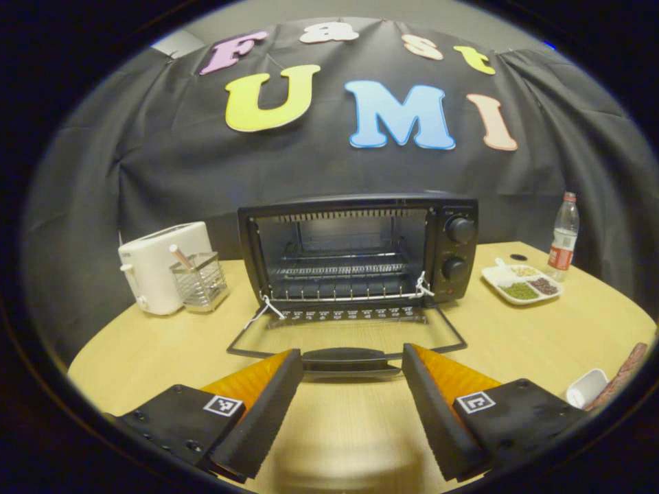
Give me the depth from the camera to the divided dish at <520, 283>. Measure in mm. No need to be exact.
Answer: 322 millimeters
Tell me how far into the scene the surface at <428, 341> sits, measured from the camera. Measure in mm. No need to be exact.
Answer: 266 millimeters
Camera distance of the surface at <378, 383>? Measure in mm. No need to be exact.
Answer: 210 millimeters
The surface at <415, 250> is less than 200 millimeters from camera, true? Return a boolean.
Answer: False
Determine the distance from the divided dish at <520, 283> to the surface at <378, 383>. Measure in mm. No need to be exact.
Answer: 372 millimeters
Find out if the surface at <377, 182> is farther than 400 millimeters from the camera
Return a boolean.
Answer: True
